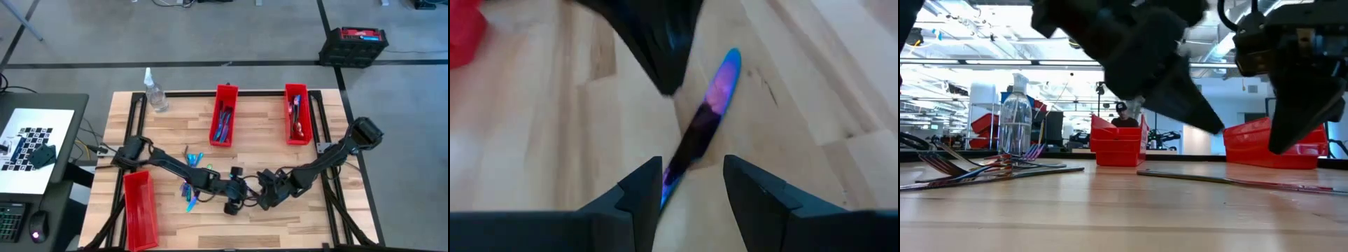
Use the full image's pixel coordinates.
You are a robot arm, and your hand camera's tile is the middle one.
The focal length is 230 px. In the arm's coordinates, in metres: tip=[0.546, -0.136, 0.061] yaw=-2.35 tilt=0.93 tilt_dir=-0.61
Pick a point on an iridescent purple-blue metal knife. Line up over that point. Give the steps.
Iridescent purple-blue metal knife: at (712, 105)
Going straight down, the gripper lands at: (708, 195)
Offset right in the image ≈ 0.009 m
Offset up in the image ≈ 0.066 m
Image right, in the arm's axes = (cos(yaw), sin(yaw)) = (cos(-2.35), sin(-2.35)) = (-0.703, -0.711)
Image up, in the arm's axes = (-sin(yaw), cos(yaw)) = (0.711, -0.703)
Move = offset right × image right + offset up × image up = 0.009 × (-0.703, -0.711) + 0.066 × (0.711, -0.703) = (0.041, -0.053) m
Target = tip + move = (0.546, -0.136) + (0.041, -0.053) = (0.587, -0.189) m
Length of the move = √(0.041² + (-0.053)²) = 0.067 m
Lined up before the move (within 0.02 m)? 0.067 ≥ 0.02, so no
